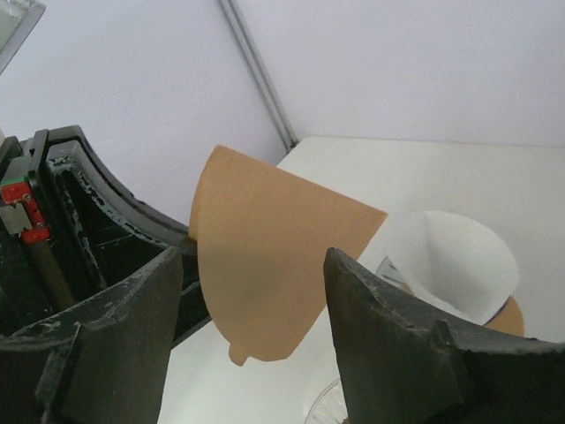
How far back is the spot at pixel (59,122) relative to the spot at pixel (451,362), as seen by the camera? Answer in a sentence. -> The spot at pixel (59,122) sits deeper in the scene than the spot at pixel (451,362), by 60 cm.
Tell me how far into the scene the spot at pixel (459,245) sits, measured from the camera. Answer in a sentence. -> The camera sees the spot at pixel (459,245) at a depth of 34 cm.
If I drew a straight line from the spot at pixel (451,362) to the spot at pixel (490,249), how long would it be? Answer in a sentence. -> The vector from the spot at pixel (451,362) to the spot at pixel (490,249) has a length of 30 cm.
Please determine how far apart the spot at pixel (106,208) and the spot at pixel (59,122) are. Answer in a sentence. -> distance from the spot at pixel (106,208) to the spot at pixel (59,122) is roughly 65 cm
What's the camera's distance to the spot at pixel (327,373)? Answer in a sentence. -> The depth of the spot at pixel (327,373) is 49 cm.
Let me know the depth of the spot at pixel (106,208). Answer in a sentence. -> In this image, the depth of the spot at pixel (106,208) is roughly 13 cm.
Depth estimate for the spot at pixel (553,145), please. Answer in a sentence. -> The camera sees the spot at pixel (553,145) at a depth of 64 cm.
